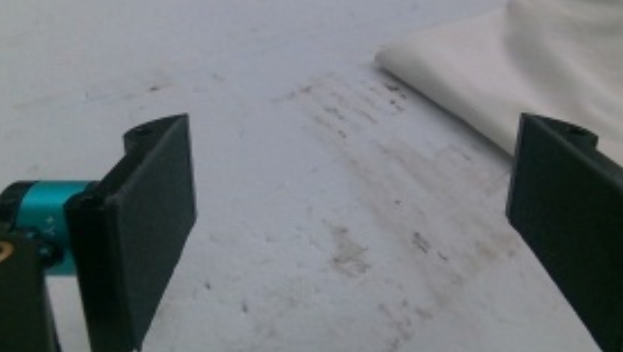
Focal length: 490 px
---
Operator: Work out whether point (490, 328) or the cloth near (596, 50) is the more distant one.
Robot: Looks like the cloth near (596, 50).
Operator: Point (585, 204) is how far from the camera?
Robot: Its depth is about 86 millimetres.
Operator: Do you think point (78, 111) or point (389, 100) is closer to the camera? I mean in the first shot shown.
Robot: Pretty sure it's point (78, 111).
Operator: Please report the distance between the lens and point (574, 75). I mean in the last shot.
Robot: It's roughly 282 millimetres from the lens.
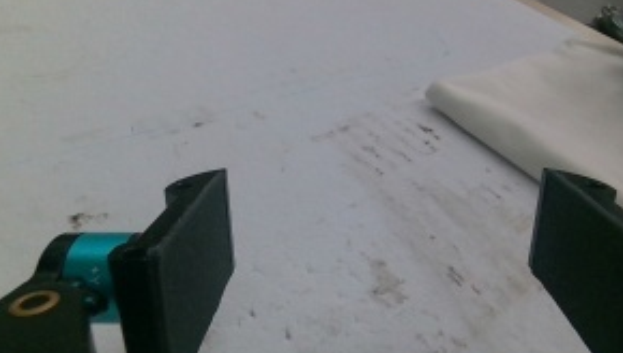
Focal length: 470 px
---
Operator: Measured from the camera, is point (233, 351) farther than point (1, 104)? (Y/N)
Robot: N
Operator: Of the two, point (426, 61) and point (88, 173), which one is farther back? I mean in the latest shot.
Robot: Point (426, 61) is the farther one.
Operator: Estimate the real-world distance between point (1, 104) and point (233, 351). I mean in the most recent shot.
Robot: 161 millimetres or so.
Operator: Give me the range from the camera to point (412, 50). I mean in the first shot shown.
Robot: 277 millimetres.
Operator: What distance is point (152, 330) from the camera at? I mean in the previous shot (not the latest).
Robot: Point (152, 330) sits about 149 millimetres away.
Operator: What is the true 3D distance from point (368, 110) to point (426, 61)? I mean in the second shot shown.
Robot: It's about 99 millimetres.
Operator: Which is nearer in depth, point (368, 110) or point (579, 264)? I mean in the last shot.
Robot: Point (579, 264), by the look of it.
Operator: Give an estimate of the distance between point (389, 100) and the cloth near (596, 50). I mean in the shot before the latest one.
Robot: They're about 145 millimetres apart.
